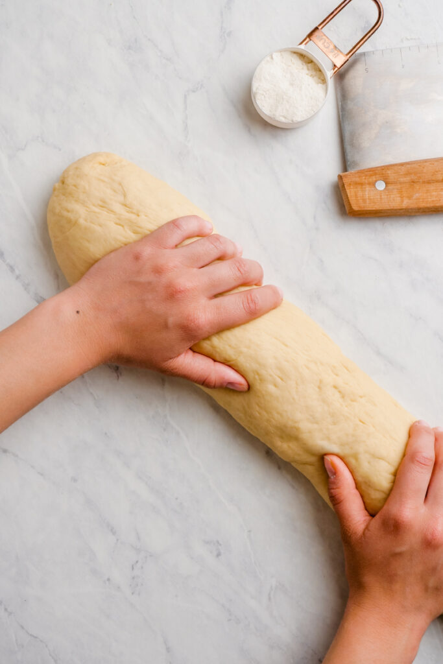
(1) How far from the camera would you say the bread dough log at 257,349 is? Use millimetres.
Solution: 465mm
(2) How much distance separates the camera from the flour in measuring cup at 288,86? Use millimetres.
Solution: 519mm
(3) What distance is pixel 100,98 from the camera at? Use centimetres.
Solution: 54.4cm
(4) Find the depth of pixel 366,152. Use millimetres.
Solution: 534mm
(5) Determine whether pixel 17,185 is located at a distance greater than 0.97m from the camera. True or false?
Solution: False
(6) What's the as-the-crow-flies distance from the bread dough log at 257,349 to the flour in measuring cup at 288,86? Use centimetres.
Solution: 21.8cm
